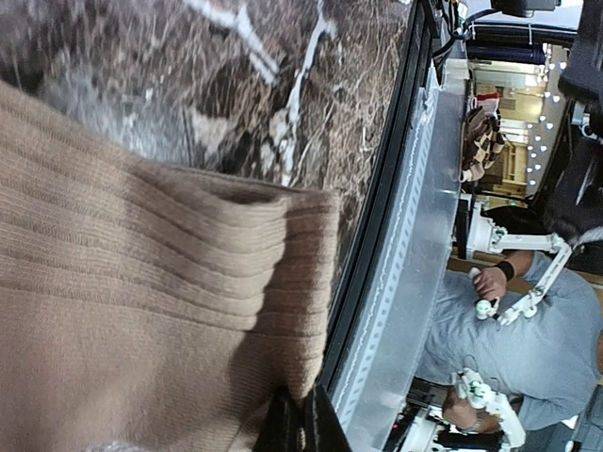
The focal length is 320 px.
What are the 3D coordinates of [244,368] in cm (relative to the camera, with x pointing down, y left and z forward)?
(4.3, 1.5, 9.2)

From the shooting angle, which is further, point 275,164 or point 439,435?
point 439,435

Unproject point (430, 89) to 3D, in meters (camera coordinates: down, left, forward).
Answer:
(-0.145, -0.144, 0.300)

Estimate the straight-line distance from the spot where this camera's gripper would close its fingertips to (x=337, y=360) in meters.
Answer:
0.139

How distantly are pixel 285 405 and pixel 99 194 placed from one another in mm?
68

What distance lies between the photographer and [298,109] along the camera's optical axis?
0.424 ft

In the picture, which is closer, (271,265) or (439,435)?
(271,265)

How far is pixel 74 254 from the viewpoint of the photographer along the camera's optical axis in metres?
0.060

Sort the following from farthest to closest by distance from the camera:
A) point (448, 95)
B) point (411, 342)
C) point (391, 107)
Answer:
point (411, 342)
point (448, 95)
point (391, 107)

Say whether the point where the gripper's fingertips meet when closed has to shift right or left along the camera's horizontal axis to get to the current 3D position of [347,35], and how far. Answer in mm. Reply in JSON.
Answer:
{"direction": "right", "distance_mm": 27}

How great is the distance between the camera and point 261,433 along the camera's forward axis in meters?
0.062

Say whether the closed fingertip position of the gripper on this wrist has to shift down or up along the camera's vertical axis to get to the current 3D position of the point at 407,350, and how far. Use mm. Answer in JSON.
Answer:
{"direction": "down", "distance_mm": 130}

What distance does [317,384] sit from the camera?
8.5 cm

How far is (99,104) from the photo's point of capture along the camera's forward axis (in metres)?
0.064

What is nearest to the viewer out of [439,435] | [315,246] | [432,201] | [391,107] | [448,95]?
[315,246]

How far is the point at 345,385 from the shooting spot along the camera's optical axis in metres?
0.227

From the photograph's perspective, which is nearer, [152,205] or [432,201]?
[152,205]

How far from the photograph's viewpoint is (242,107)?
0.338 feet

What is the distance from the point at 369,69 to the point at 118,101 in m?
0.160

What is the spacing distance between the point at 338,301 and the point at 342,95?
121mm

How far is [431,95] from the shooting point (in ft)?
0.991

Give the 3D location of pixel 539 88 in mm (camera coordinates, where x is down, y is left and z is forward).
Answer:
(-1918, -3405, 3300)

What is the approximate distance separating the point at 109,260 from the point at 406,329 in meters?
0.392

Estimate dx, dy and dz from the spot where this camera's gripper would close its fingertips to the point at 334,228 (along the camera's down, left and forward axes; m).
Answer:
(-0.052, -0.010, 0.003)

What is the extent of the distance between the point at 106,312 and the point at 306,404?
0.186ft

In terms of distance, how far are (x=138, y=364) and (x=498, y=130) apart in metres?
0.720

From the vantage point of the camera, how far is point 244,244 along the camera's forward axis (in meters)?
0.087
